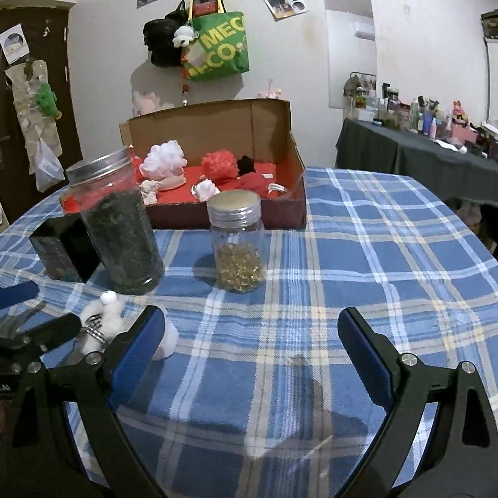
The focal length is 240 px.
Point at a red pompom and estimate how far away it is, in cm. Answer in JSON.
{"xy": [218, 165], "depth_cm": 36.1}
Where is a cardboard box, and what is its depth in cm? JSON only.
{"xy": [254, 128], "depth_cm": 43.7}
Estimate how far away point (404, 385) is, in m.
0.053
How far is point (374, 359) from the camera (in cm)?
7.0
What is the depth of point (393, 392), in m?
0.054
